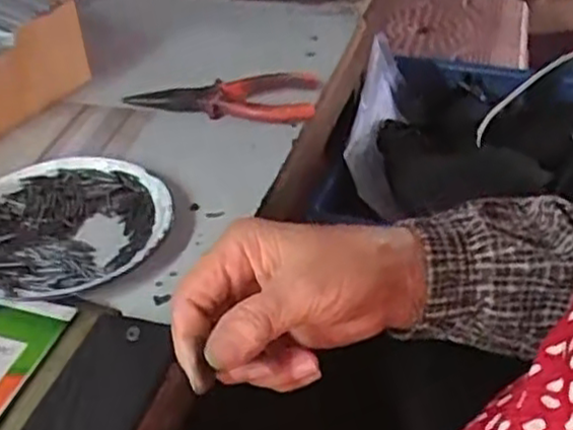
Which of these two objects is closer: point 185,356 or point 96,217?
point 185,356

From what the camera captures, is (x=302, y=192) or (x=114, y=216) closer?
(x=114, y=216)

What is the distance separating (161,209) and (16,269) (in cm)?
9.3

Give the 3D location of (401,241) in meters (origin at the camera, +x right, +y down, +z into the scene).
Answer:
(0.056, 0.013, 0.371)

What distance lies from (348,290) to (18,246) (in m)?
0.22

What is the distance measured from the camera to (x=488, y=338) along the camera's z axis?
401 mm

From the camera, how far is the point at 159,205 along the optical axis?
469 millimetres

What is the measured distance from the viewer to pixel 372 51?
71.3cm

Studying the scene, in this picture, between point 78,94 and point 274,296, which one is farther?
point 78,94

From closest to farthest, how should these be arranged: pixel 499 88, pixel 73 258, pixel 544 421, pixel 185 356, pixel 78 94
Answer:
1. pixel 544 421
2. pixel 185 356
3. pixel 73 258
4. pixel 78 94
5. pixel 499 88

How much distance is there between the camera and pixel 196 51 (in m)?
0.88

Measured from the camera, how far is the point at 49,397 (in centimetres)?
35.9

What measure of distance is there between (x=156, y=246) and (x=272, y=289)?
123 millimetres

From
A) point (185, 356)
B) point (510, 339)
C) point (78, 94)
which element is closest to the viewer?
point (185, 356)

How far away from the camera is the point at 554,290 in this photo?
38.9 cm

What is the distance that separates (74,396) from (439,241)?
0.20 m

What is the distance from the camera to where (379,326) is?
0.38m

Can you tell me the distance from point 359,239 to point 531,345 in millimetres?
118

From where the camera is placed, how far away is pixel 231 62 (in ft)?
3.24

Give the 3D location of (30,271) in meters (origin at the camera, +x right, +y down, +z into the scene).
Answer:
(-0.151, 0.033, 0.440)

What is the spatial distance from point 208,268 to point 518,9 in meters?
0.84

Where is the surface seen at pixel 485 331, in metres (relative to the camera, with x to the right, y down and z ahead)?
(0.103, 0.060, 0.396)

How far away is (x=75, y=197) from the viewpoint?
487 mm
